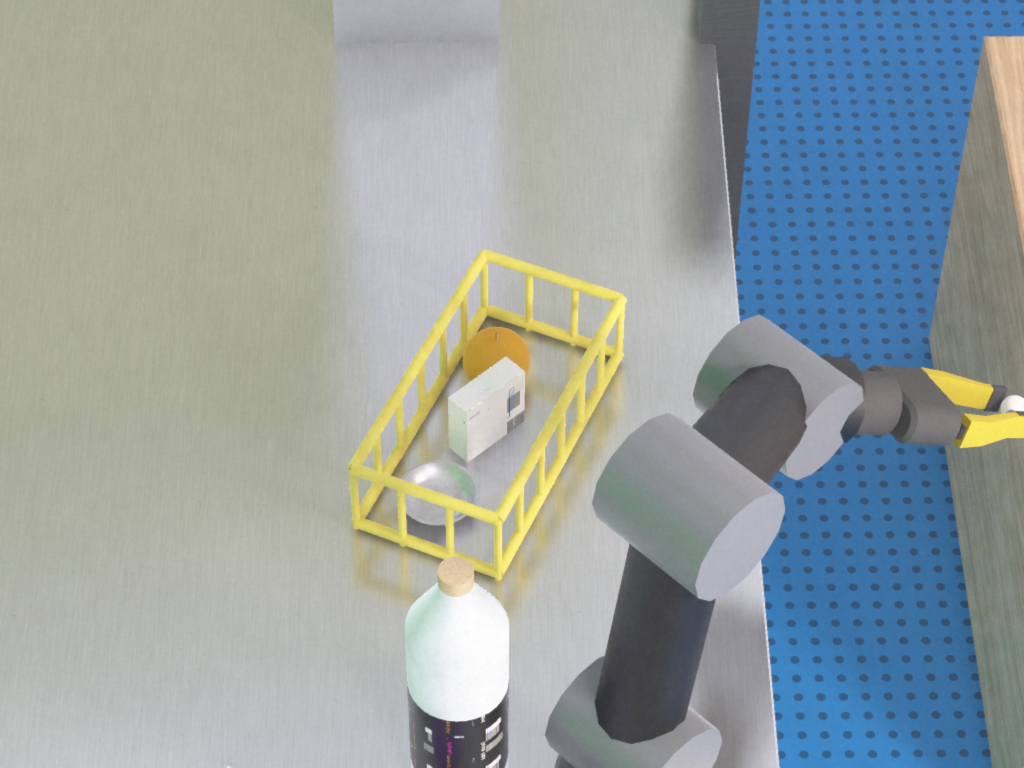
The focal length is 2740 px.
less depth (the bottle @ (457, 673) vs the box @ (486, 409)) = bottle
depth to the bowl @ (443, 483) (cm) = 270
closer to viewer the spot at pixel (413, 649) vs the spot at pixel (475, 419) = spot at pixel (413, 649)
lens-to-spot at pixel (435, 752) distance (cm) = 238
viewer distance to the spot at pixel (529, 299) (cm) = 280
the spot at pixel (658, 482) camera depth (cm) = 216
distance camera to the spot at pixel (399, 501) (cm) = 260
